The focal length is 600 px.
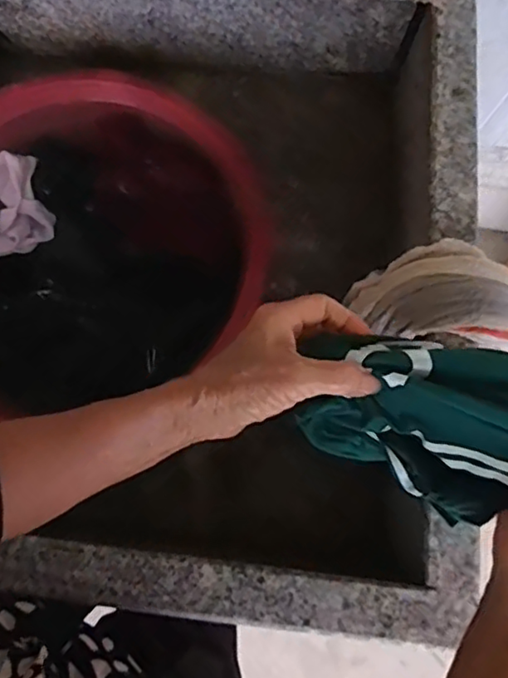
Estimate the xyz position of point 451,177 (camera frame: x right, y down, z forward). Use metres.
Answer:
(0.165, -0.135, 0.501)

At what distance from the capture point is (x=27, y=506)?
0.33 m

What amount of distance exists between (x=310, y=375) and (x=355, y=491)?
363 mm

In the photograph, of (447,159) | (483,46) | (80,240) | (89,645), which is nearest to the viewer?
(89,645)

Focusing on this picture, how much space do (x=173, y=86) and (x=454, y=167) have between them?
17.09 inches

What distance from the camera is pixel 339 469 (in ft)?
2.26

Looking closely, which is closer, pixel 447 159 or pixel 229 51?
pixel 447 159

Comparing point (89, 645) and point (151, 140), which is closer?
point (89, 645)

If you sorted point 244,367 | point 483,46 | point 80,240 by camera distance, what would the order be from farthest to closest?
point 483,46 → point 80,240 → point 244,367

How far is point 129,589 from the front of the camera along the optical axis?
0.44 metres

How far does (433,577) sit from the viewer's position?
1.486 feet

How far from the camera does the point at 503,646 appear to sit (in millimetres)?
331

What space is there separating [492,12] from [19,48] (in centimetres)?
56.9

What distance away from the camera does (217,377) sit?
36.1 cm

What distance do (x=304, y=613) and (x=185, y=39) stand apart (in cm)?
61.3

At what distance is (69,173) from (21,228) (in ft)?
0.25

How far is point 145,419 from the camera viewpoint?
34.8 centimetres

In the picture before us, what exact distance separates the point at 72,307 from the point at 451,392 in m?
0.38

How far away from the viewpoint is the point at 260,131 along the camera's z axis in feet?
2.46

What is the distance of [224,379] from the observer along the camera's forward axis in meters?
0.36

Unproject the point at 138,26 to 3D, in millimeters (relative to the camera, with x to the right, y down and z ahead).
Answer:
(-138, -373, 676)

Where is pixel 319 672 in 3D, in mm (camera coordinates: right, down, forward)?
(112, 575, 1148)

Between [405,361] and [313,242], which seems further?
[313,242]
